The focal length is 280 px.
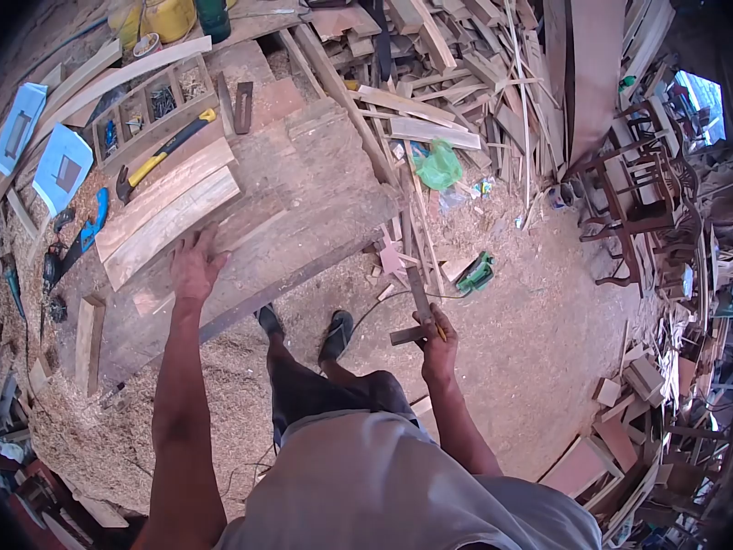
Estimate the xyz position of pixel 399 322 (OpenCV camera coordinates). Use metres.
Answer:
(0.172, 0.251, 1.460)

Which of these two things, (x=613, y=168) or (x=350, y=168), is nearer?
(x=350, y=168)

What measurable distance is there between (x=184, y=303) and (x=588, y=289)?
250.7 centimetres

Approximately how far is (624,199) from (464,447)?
6.559 ft

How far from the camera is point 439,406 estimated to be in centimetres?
46.8

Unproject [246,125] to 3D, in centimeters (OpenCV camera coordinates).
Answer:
(-30.6, -37.8, 59.2)

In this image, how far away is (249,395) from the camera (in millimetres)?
1261

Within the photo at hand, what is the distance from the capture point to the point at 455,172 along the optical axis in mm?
1248

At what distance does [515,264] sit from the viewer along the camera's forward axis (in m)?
1.61

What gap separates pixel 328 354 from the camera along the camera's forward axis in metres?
1.31

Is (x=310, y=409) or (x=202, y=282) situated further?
(x=310, y=409)

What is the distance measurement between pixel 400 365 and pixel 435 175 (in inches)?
39.17

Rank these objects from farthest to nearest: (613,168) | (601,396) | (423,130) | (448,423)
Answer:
(601,396), (613,168), (423,130), (448,423)

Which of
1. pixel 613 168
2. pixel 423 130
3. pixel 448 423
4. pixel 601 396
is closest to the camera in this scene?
pixel 448 423

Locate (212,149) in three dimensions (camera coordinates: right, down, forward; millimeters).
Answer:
(-346, -280, 512)

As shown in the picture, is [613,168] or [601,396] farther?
[601,396]

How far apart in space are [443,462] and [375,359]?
1180 mm

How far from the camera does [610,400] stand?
1.59m

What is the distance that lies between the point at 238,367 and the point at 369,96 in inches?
54.65

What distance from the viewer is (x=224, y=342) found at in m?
1.23

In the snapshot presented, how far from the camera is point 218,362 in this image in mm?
1221

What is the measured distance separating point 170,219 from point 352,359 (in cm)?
113.4

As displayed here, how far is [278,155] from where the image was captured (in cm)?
60.3
